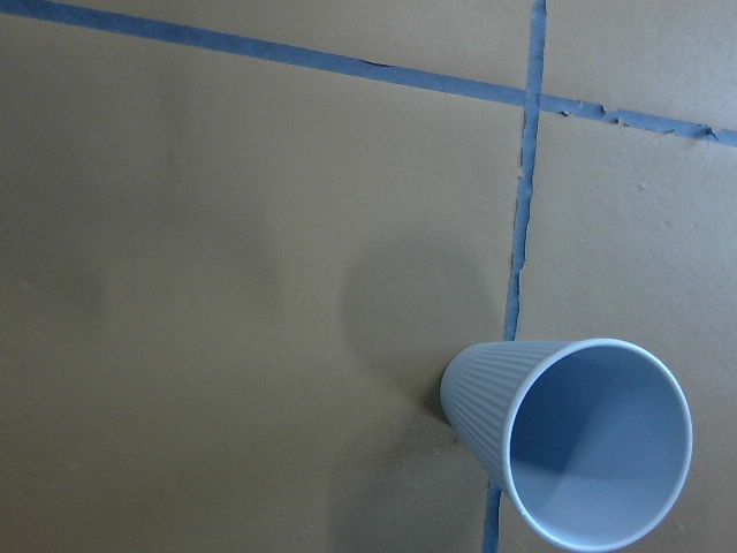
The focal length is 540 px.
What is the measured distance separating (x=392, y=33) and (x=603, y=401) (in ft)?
0.746

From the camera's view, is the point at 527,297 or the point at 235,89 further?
the point at 527,297

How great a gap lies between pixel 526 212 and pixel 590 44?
11.4 cm

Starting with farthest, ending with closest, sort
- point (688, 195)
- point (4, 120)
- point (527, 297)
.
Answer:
point (688, 195), point (527, 297), point (4, 120)

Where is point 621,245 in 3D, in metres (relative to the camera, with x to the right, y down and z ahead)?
(0.158, -0.021, 0.336)

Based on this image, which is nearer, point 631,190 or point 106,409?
point 106,409

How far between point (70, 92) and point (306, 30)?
12.6cm

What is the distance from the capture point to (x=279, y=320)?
0.291m

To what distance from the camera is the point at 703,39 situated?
349mm

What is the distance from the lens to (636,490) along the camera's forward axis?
23.4cm

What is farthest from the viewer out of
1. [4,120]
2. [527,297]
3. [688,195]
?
[688,195]

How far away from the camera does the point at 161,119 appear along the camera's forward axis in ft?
0.912

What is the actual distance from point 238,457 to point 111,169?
0.537ft

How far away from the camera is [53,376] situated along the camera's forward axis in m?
0.267

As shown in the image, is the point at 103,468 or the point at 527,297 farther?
the point at 527,297

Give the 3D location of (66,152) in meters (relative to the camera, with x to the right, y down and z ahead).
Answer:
(-0.152, -0.064, 0.268)

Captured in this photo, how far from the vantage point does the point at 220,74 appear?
28.4 centimetres

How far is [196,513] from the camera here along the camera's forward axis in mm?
281

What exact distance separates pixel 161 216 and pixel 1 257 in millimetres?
78

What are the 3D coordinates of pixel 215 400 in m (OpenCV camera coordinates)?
(-0.081, 0.064, 0.283)

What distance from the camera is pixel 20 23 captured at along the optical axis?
0.264 meters

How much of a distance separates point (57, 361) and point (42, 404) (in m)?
0.023

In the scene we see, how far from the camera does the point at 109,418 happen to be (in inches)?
10.71
